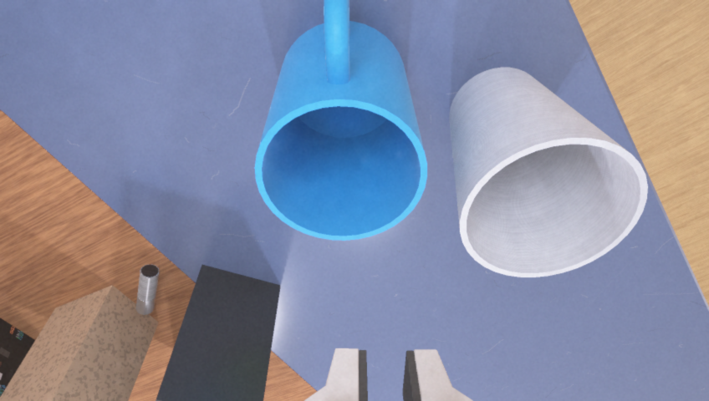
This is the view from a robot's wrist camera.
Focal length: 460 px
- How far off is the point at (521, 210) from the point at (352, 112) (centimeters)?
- 11.7 cm
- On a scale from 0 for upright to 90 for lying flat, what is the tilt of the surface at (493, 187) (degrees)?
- 7°
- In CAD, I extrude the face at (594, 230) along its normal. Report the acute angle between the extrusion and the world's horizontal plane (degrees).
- 7°
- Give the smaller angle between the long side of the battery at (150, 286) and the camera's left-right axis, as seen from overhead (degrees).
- 70°
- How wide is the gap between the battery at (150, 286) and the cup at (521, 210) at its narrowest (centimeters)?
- 25.2 cm
